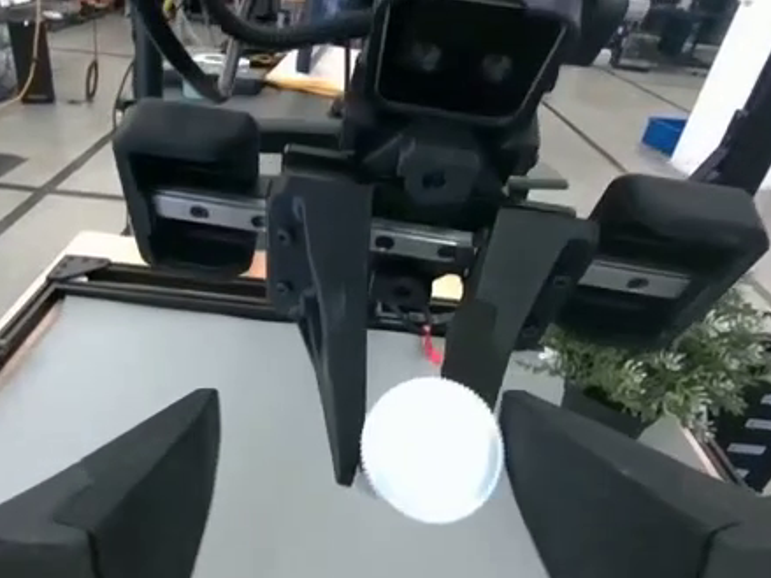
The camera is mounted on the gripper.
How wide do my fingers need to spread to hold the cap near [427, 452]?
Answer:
Roughly 2.6 cm.
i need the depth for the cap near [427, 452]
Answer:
10.4 cm from the camera.
